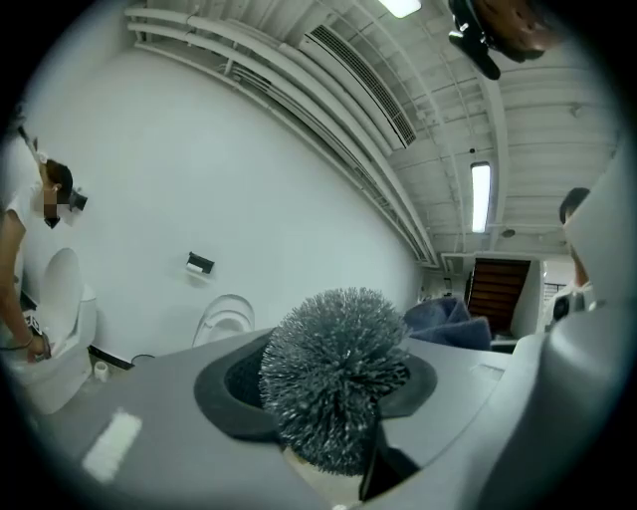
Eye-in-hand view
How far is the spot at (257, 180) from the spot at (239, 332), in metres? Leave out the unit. 1.072
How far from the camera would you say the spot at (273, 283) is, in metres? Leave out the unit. 1.174
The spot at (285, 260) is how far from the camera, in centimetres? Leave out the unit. 122.8
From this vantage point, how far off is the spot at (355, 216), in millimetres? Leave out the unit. 1753
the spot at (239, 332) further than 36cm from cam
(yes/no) yes
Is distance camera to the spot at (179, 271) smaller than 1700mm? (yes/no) yes
